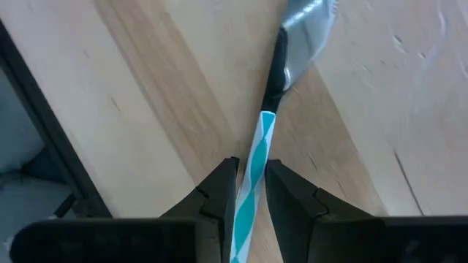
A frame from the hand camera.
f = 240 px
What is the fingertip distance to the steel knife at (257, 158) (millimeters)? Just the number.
16
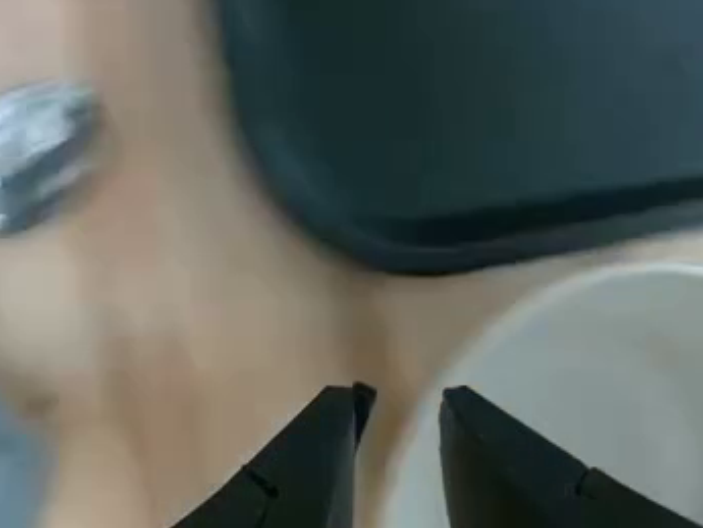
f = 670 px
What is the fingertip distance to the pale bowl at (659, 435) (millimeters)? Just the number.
200
